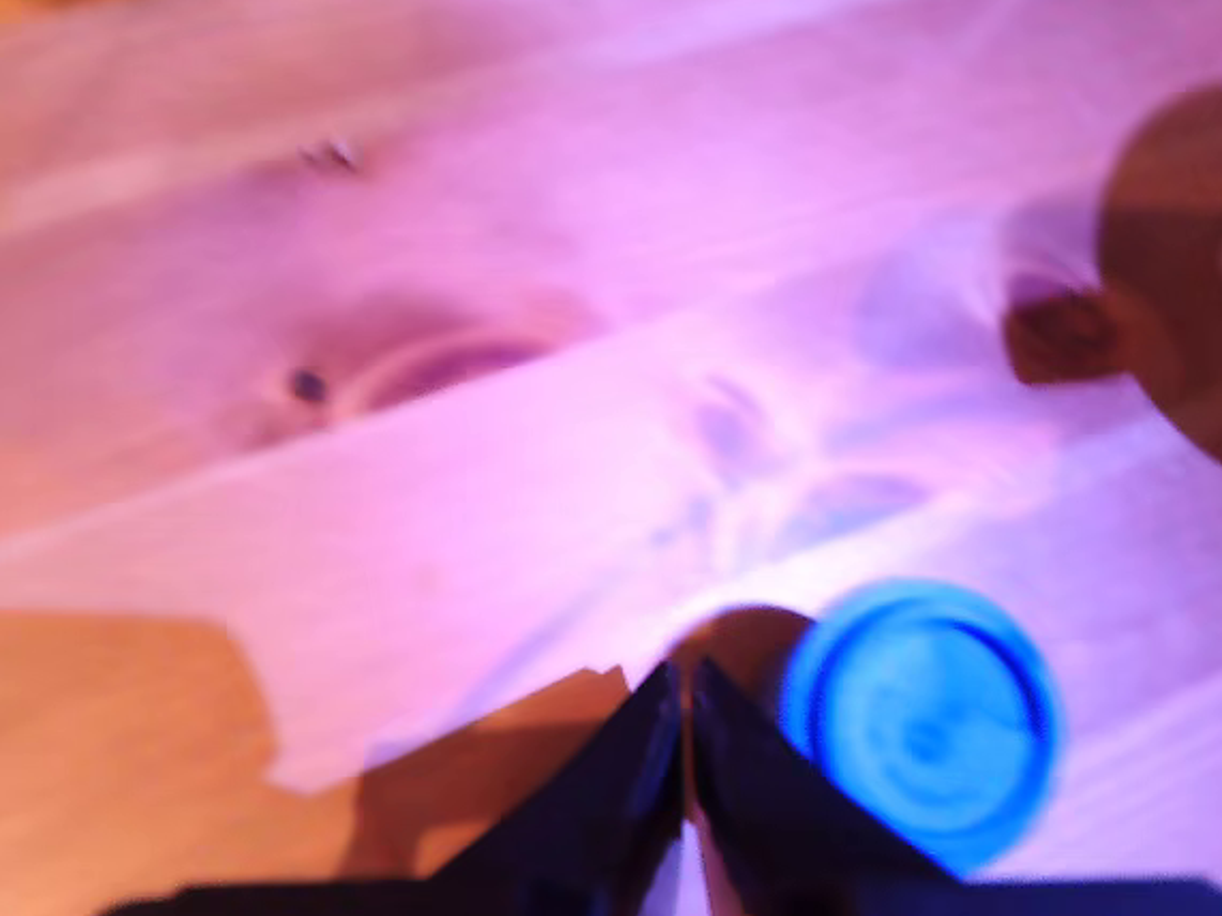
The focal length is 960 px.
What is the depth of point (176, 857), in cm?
14.7
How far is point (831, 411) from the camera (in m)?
0.18
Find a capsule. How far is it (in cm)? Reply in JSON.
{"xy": [919, 722], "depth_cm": 12.7}
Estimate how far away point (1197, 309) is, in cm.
19.2
